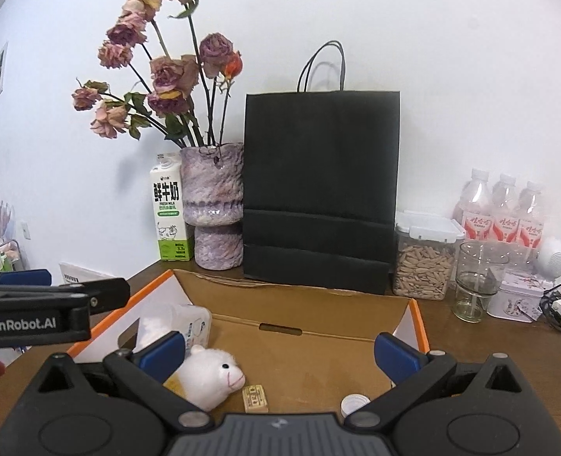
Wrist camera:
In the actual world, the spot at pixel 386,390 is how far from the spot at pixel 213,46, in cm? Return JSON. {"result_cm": 50.6}
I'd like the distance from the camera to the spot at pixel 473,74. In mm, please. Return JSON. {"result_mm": 395}
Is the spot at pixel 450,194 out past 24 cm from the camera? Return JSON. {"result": true}
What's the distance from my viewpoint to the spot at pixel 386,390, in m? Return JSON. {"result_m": 0.263}
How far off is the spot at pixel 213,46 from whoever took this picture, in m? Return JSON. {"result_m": 0.367}
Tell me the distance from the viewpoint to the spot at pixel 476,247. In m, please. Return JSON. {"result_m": 0.394}
